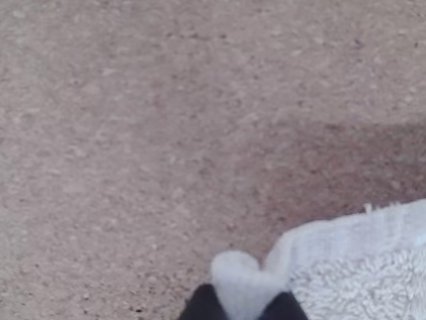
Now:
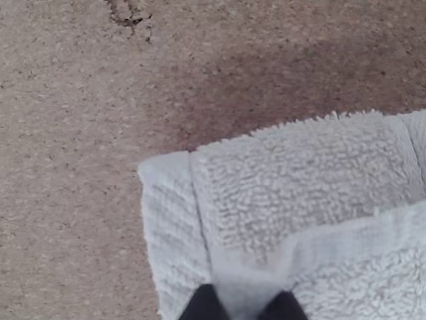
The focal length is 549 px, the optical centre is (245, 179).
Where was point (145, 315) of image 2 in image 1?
out of view
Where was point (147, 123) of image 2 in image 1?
out of view
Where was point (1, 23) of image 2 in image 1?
out of view
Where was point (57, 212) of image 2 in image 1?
out of view
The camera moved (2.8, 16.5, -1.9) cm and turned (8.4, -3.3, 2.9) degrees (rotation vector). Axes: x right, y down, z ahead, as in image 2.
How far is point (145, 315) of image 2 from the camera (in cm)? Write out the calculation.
Match in image 1: out of view, so can't triangulate
Estimated depth ≈ 15.5 cm
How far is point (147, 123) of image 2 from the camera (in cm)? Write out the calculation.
Match in image 1: out of view, so can't triangulate
Estimated depth ≈ 14.8 cm
